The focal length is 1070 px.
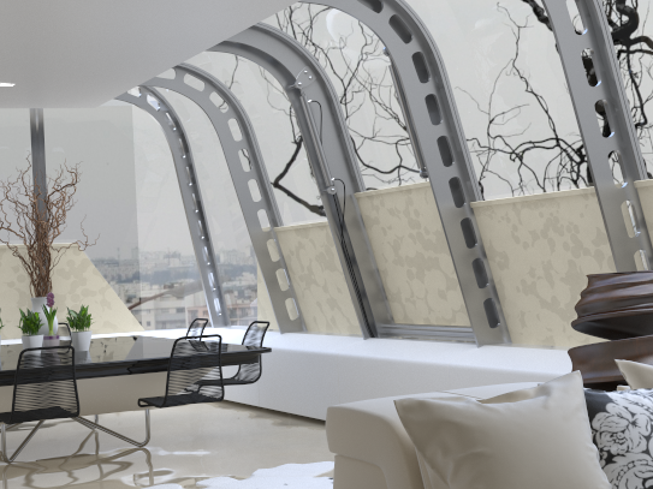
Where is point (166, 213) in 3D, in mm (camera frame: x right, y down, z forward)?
(-1724, -336, 11523)

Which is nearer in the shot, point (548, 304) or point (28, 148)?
point (548, 304)

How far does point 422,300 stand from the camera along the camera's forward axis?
328 inches

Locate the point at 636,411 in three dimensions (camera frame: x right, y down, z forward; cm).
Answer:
(94, 51, 321)

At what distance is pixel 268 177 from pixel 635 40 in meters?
4.76

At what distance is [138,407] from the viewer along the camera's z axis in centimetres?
802

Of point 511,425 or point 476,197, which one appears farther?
point 476,197

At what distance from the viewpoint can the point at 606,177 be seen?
19.7ft

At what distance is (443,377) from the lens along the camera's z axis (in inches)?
290

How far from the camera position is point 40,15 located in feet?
20.9

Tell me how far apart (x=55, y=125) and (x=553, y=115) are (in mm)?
6072

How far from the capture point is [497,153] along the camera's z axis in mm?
7099

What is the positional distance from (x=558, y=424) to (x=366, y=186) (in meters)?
5.68

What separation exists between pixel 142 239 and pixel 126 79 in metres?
3.24

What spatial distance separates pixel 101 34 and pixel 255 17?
1051mm

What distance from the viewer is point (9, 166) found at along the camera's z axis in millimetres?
10977

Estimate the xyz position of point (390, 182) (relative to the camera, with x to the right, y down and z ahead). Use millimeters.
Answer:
(495, -484, 8291)

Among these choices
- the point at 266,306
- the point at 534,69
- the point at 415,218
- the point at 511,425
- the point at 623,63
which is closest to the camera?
the point at 511,425

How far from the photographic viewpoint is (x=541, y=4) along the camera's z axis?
6.30 meters

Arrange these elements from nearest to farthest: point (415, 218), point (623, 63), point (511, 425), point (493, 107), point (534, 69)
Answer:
point (511, 425), point (623, 63), point (534, 69), point (493, 107), point (415, 218)

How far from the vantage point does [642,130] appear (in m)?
5.97

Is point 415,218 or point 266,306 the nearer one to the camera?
point 415,218

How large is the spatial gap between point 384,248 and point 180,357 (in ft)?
7.16
